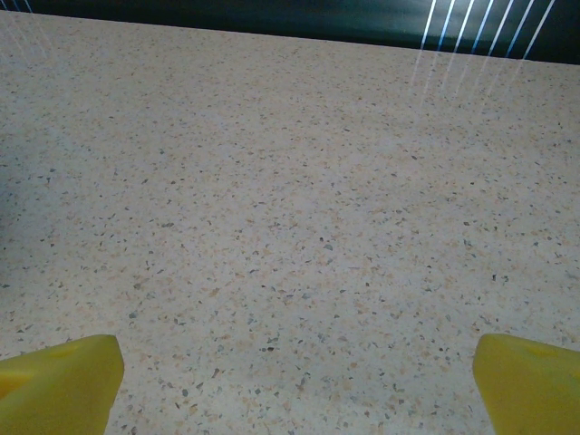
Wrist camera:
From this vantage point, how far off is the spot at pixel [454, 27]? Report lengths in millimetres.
380

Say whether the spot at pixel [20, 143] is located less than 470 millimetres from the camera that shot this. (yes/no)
yes

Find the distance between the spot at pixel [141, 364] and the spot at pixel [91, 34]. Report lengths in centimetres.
40.0

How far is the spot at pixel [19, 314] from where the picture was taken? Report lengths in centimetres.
18.5

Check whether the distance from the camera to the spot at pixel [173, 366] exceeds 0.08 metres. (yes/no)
yes

